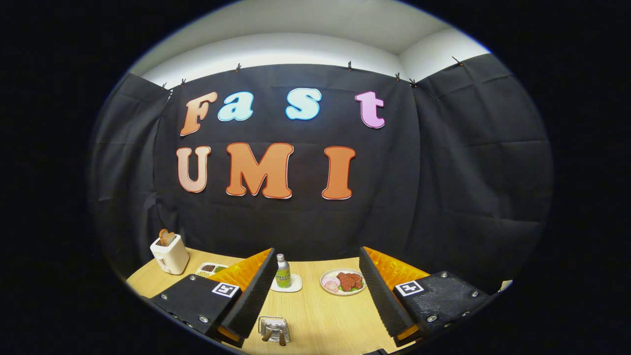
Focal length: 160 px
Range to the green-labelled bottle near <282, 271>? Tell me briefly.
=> The depth of the green-labelled bottle near <282, 271> is 478 mm.
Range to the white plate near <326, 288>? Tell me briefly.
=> The depth of the white plate near <326, 288> is 487 mm.
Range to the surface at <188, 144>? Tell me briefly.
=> The depth of the surface at <188, 144> is 749 mm.
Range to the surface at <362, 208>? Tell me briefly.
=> The depth of the surface at <362, 208> is 842 mm.
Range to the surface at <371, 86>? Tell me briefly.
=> The depth of the surface at <371, 86> is 836 mm.
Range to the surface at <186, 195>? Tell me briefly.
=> The depth of the surface at <186, 195> is 770 mm.
